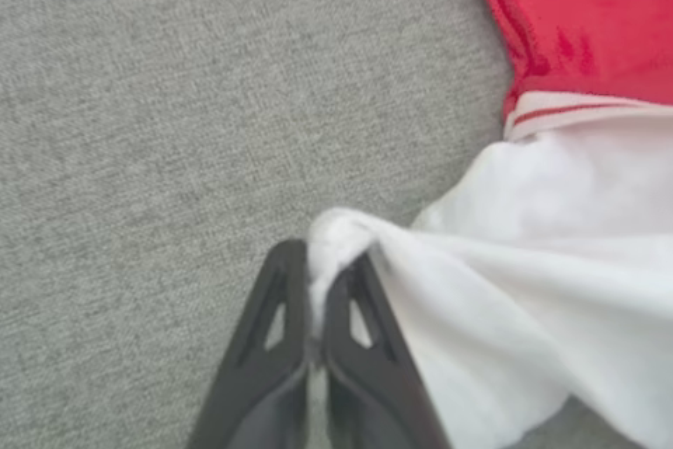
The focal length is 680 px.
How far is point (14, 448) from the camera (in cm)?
14.3
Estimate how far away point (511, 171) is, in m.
0.141
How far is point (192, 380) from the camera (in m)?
0.150
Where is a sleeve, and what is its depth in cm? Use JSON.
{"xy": [656, 292], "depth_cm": 11.0}
